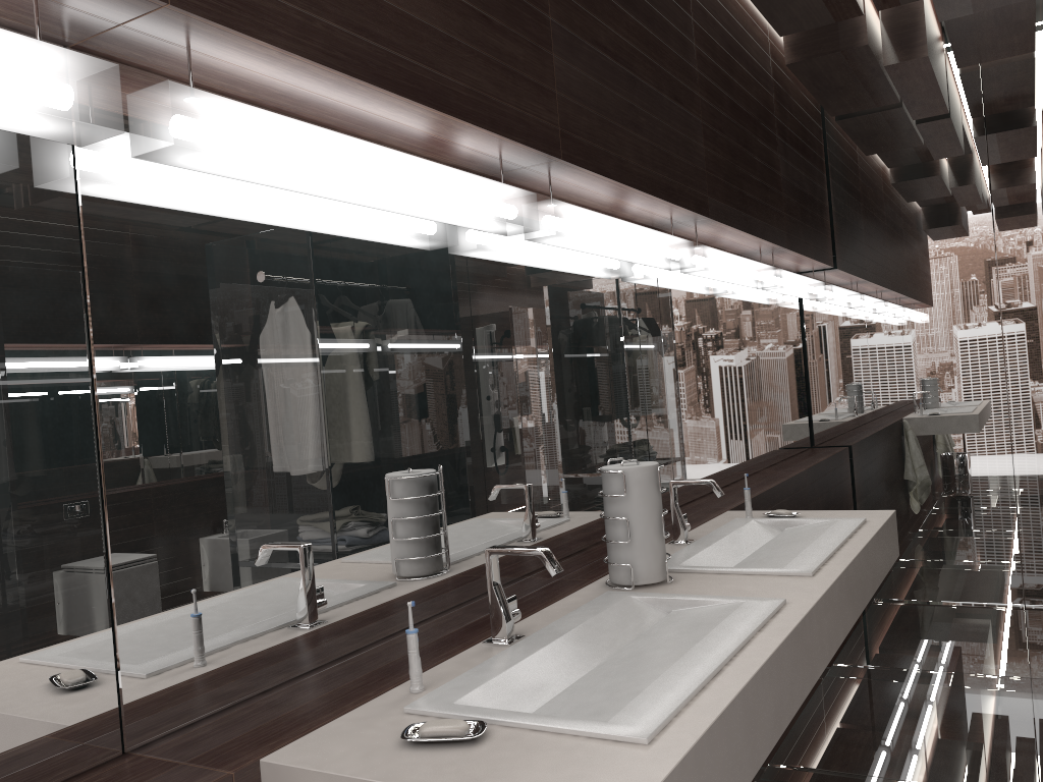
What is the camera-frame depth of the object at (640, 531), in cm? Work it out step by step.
Edge pixels: (631, 460), (639, 586)
Actual size across the line of sight ≈ 26.9 cm
Apparent size = √((639 − 631)² + (586 − 460)²) = 126 px
Focal length ≈ 900 px
Distance from the camera = focal length × actual size ÷ apparent size = 900 × 26.9 ÷ 126 = 192.1 cm
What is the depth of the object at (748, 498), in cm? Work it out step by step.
Edge pixels: (746, 473), (749, 517)
Actual size across the line of sight ≈ 13.0 cm
Apparent size = √((749 − 746)² + (517 − 473)²) = 44 px
Distance from the camera = focal length × actual size ÷ apparent size = 900 × 13.0 ÷ 44 = 265.9 cm
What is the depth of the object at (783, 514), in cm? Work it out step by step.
Edge pixels: (764, 514), (798, 514)
Actual size across the line of sight ≈ 10.0 cm
Apparent size = 798 − 764 = 34 px
Distance from the camera = focal length × actual size ÷ apparent size = 900 × 10.0 ÷ 34 = 264.7 cm
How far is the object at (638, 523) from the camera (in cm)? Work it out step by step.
Edge pixels: (629, 460), (638, 586)
Actual size across the line of sight ≈ 26.7 cm
Apparent size = √((638 − 629)² + (586 − 460)²) = 126 px
Distance from the camera = focal length × actual size ÷ apparent size = 900 × 26.7 ÷ 126 = 190.7 cm
